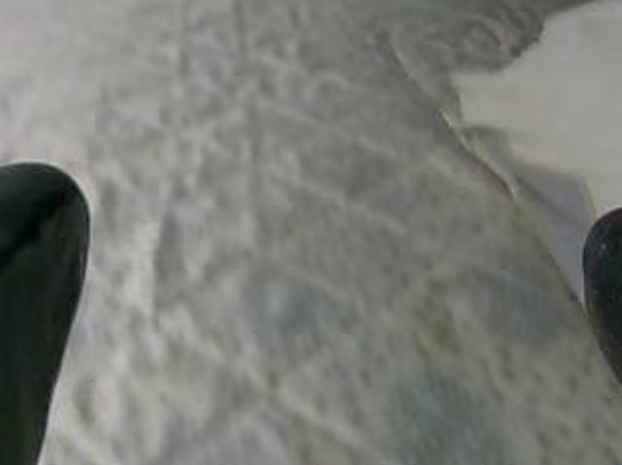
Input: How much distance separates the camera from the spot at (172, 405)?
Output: Approximately 476 mm.
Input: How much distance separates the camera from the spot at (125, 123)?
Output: Approximately 765 mm.
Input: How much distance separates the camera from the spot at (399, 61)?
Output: Approximately 900 mm.
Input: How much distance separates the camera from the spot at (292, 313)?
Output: Approximately 546 mm.
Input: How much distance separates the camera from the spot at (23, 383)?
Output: Approximately 82 mm.
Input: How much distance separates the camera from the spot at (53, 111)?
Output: Approximately 783 mm.
